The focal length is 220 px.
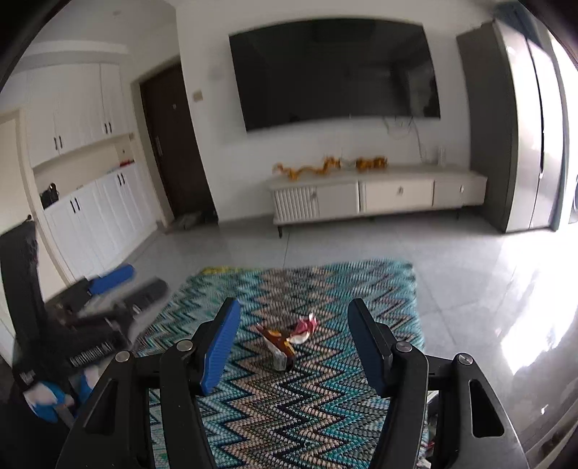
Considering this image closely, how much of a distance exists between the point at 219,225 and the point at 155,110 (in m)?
1.722

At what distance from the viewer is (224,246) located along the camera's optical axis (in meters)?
1.768

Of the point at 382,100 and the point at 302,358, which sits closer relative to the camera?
the point at 302,358

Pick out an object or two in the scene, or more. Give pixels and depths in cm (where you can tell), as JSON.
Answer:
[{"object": "wall-mounted television", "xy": [336, 68], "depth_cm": 120.7}, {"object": "dark door", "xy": [173, 144], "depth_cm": 214.3}, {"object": "tall grey fridge", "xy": [513, 122]}, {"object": "white TV cabinet", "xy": [376, 196], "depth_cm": 148.4}, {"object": "zigzag-patterned rug", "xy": [307, 415], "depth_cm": 24.9}, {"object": "crumpled wrappers", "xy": [285, 337], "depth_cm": 36.0}]

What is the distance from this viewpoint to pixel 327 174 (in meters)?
1.550

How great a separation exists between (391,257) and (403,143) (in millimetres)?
957

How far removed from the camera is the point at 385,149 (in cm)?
153.4

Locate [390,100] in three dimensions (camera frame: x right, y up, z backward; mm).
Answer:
(719, 1078, -1294)

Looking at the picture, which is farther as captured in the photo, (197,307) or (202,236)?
(202,236)

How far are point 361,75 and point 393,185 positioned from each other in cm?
86.9

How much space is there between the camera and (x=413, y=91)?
1214 millimetres

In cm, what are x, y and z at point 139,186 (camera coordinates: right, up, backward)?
(-185.6, 70.8, -214.0)

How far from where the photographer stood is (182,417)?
0.144 feet

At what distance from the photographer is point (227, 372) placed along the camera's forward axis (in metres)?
0.328

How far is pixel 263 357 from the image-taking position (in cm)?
34.9

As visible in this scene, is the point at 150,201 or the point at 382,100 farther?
the point at 150,201

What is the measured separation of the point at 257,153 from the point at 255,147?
0.166 feet

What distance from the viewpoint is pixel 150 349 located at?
1.248ft
